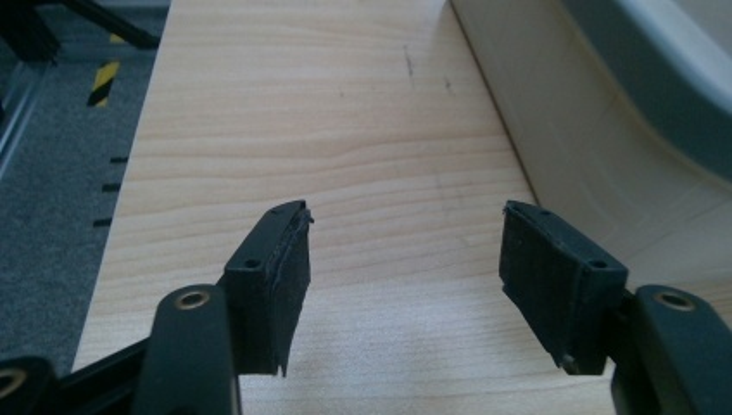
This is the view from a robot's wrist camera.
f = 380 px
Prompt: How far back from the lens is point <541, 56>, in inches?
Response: It's about 6.2 inches away.

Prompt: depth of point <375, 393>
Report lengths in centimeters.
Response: About 13.1 centimeters from the camera.

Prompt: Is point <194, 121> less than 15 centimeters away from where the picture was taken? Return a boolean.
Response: false

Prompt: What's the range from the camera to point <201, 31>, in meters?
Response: It's 0.237 meters away.

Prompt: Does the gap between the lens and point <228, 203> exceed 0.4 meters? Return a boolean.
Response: false

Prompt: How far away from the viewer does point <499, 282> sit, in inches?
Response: Roughly 6.1 inches from the viewpoint.

